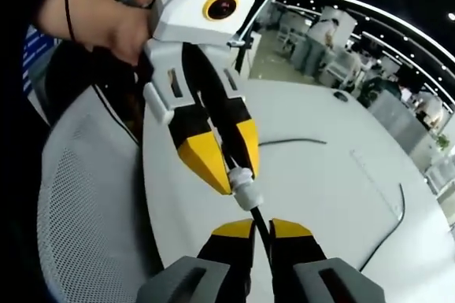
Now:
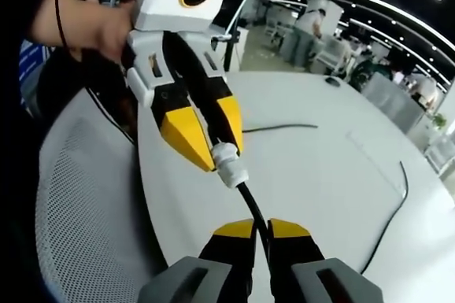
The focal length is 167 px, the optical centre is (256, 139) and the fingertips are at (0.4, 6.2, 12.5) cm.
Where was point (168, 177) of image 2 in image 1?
[172, 182]
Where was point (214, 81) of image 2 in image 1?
[234, 102]
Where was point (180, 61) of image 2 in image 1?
[200, 78]
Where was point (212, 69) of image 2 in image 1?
[232, 89]
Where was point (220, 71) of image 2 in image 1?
[239, 91]
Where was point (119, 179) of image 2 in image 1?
[120, 178]
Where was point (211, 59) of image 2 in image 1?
[231, 77]
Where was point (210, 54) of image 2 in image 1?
[230, 71]
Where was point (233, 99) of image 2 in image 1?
[252, 122]
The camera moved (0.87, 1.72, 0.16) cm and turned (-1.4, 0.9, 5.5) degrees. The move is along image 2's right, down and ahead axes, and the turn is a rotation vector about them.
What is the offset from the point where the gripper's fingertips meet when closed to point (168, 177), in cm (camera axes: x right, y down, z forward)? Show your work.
Same point in image 1: (172, 182)
Lens distortion: too large to triangulate
Depth by eye: about 25.8 cm
Right of the camera: about -15.3 cm
Down from the camera: about 6.7 cm
Offset = (right, down, depth) - fingertips = (-15.3, 6.7, 25.8) - (0.4, 6.2, 12.5) = (-15.7, 0.5, 13.3) cm
Would the fingertips close on that exact spot? no
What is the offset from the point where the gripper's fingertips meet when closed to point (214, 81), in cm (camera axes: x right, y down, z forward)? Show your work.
Same point in image 1: (234, 102)
Lens distortion: too large to triangulate
Depth by eye: about 13.2 cm
Right of the camera: about -3.5 cm
Down from the camera: about -4.9 cm
Offset = (right, down, depth) - fingertips = (-3.5, -4.9, 13.2) - (0.4, 6.2, 12.5) = (-3.9, -11.1, 0.7) cm
Would the fingertips close on that exact spot? no
